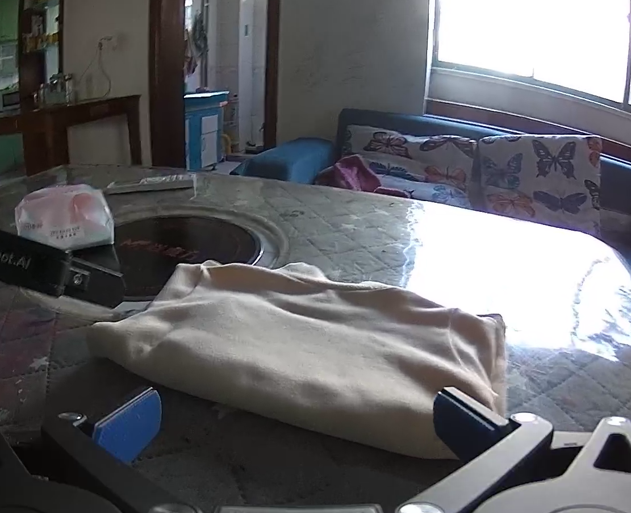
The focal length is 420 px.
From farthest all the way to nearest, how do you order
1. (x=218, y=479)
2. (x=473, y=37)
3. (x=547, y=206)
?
1. (x=473, y=37)
2. (x=547, y=206)
3. (x=218, y=479)

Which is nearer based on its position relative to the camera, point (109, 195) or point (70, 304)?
point (70, 304)

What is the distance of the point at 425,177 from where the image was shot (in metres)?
1.81

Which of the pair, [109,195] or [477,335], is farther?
[109,195]

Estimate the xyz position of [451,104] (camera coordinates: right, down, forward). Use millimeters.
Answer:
(762, -857, 2163)

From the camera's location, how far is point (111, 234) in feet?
1.52

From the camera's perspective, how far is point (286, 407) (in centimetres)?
22.3

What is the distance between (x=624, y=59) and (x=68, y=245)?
3222 millimetres

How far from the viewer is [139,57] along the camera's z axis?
2282 millimetres

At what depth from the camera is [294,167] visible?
149.6 centimetres

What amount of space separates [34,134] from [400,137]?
1.86 meters

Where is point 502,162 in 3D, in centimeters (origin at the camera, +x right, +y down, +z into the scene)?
(84.5, -43.5, 173.8)

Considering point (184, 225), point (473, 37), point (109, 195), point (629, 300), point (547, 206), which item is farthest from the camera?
point (473, 37)

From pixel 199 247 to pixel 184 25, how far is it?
2.49 metres

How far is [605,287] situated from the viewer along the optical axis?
43.0 centimetres

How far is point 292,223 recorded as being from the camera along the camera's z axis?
1.806 ft

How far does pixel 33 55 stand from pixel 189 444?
3.75 metres

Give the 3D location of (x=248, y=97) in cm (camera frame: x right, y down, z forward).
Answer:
(-71.6, -174.7, 435.6)

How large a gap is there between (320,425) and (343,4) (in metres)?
2.19

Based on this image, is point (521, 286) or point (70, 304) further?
point (521, 286)

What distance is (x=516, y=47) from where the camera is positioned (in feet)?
7.63

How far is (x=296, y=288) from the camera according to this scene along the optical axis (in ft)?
1.13

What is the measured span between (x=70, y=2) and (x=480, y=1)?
280.7cm
